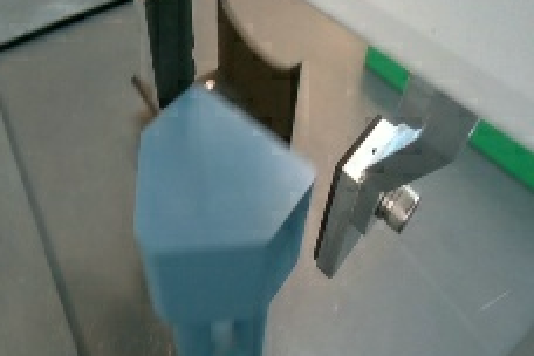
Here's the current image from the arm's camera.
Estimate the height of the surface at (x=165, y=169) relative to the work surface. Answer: It's 0.150 metres up.
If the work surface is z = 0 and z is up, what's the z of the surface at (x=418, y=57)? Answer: It's 0.208 metres up.
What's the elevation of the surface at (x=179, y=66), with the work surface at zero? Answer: Its height is 0.154 metres.
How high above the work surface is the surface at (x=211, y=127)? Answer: Its height is 0.150 metres.
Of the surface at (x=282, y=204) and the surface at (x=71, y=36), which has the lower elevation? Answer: The surface at (x=71, y=36) is lower.
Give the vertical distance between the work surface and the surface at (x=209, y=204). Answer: Its height is 0.150 metres.
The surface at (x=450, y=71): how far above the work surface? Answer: Its height is 0.208 metres.
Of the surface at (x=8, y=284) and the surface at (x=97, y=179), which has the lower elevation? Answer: It's the surface at (x=97, y=179).
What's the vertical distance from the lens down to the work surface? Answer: It's 0.247 metres up.
